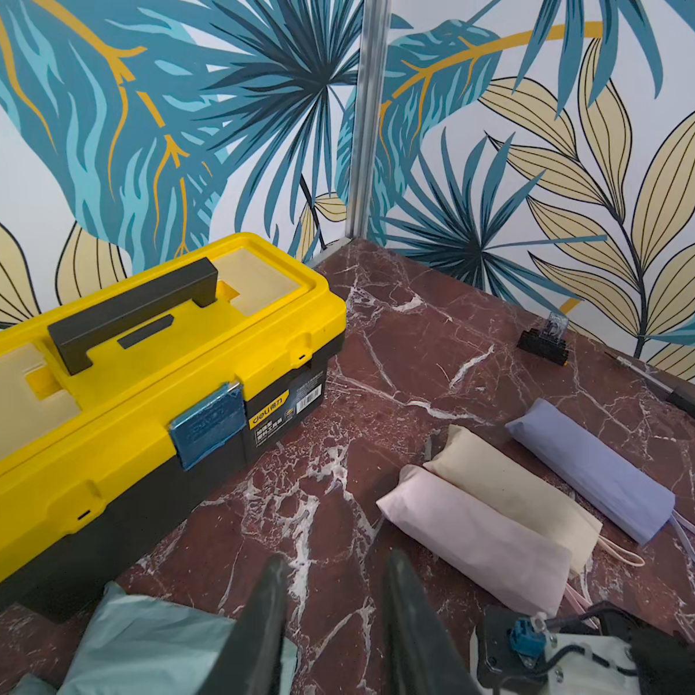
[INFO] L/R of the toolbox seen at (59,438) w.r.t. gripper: left
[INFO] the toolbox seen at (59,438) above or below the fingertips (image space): above
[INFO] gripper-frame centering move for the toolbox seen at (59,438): left by 7.2 in, down by 3.1 in
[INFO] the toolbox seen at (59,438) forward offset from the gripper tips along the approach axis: 5.6 in
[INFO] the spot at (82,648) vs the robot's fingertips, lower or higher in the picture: lower
